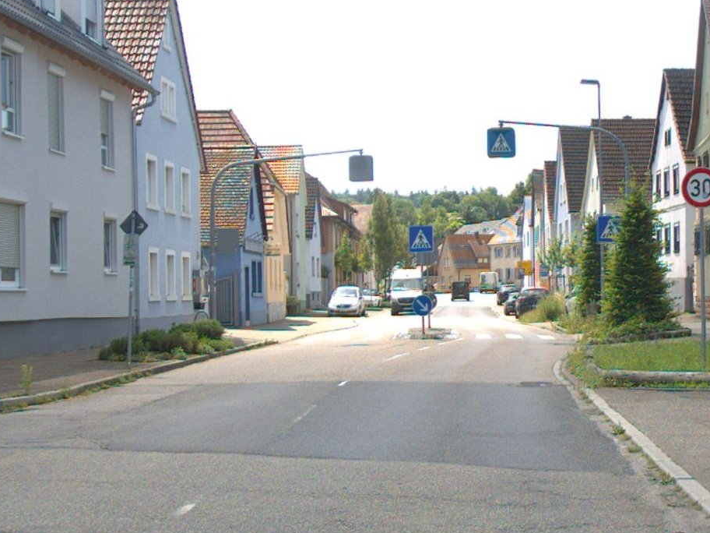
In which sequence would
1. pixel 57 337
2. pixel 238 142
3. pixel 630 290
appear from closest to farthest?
pixel 57 337, pixel 630 290, pixel 238 142

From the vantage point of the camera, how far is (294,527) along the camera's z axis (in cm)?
810

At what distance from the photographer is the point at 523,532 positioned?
7749mm

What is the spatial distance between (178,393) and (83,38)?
556 inches

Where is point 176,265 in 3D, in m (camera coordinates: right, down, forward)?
(-5.43, -0.03, 39.09)

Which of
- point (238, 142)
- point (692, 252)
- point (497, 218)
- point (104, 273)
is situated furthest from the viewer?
point (238, 142)

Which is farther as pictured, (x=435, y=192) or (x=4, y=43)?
(x=435, y=192)

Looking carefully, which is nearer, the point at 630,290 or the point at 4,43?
the point at 4,43

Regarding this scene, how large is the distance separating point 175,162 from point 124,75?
7.77 m

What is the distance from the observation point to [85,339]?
3046 centimetres

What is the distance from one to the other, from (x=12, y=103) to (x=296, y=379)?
32.3ft

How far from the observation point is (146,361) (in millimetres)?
25791

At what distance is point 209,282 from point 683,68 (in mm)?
25374

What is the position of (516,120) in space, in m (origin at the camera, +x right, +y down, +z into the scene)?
(4.81, -4.14, 37.21)

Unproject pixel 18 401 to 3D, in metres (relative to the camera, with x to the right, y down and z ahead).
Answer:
(-4.48, 1.73, 17.32)

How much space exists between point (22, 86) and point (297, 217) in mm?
49876

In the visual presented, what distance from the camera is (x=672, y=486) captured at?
9784mm

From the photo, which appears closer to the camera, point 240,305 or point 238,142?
point 240,305

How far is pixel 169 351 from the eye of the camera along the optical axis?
28.0 m

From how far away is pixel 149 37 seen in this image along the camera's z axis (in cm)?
3712

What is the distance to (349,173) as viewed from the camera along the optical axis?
37.7 metres

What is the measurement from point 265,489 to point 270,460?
5.39 ft

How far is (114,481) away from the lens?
10095 millimetres
